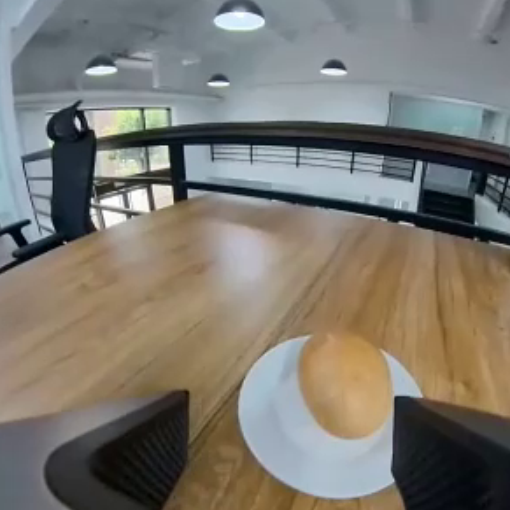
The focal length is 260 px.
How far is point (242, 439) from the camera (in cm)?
18.3
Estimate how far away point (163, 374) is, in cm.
23.1
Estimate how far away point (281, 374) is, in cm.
23.1
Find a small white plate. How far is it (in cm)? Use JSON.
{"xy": [283, 449], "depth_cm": 17.0}
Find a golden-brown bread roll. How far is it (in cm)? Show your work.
Location: (346, 381)
Endpoints: (345, 333), (345, 439)
Apparent size = 439 - 333 = 106 px
Real size ≈ 7.5 cm
Distance from the camera = focal length · real size / apparent size = 260 · 7.5 / 106 = 18.4 cm
